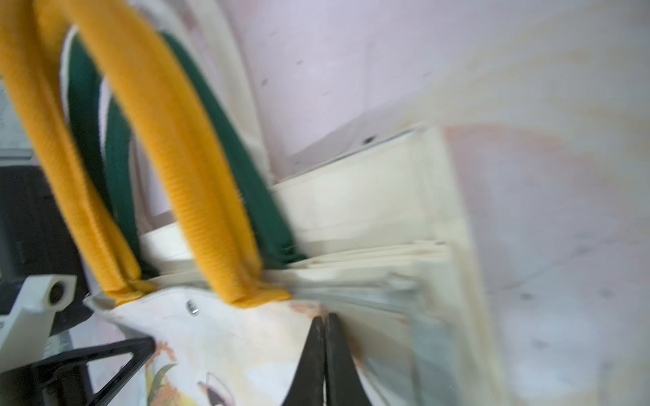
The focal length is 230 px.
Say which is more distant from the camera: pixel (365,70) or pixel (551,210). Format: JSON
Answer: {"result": "pixel (365,70)"}
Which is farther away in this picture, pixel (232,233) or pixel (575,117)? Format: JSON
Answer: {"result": "pixel (232,233)"}
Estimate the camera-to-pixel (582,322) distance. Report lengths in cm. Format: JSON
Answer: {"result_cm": 7.5}
